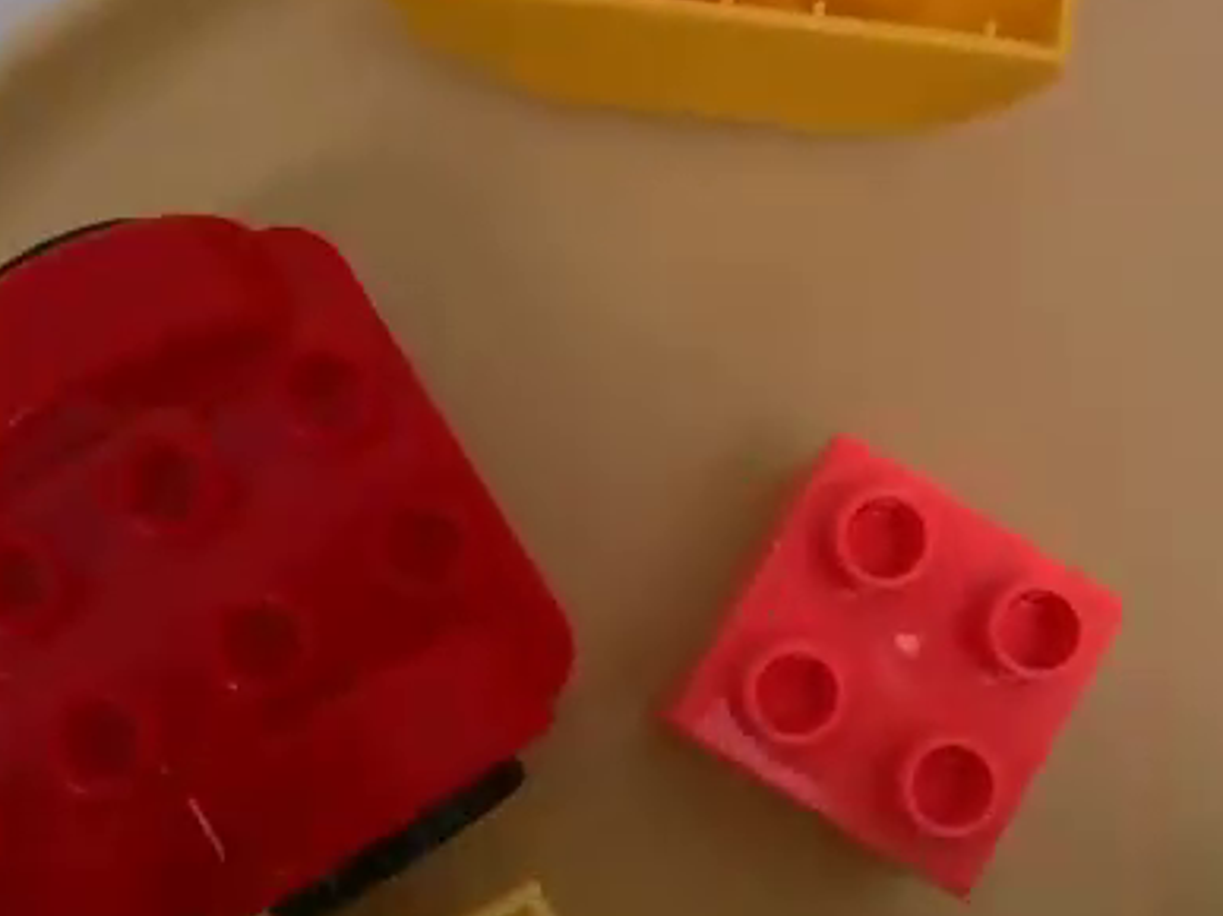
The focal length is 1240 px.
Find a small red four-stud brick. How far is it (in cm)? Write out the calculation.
Position in the image: (899, 661)
Edges: (750, 577), (1050, 753)
Span in the image = √((1050 - 750)² + (753 - 577)²) = 348 px
Actual span ≈ 3.3 cm
Depth = focal length · actual span / span in the image = 1240 · 3.3 / 348 = 11.8 cm
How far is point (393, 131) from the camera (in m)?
0.138
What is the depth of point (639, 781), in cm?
13.4
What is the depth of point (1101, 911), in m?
0.136
